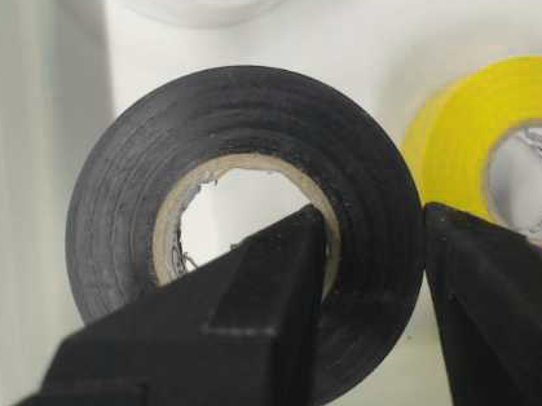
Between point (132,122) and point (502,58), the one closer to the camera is point (132,122).
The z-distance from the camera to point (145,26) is 0.24 meters.
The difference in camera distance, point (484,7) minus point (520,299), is 0.16 meters.
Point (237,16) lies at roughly 0.24 meters from the camera.
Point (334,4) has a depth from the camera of 0.25 meters.
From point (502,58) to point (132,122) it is 0.15 meters.
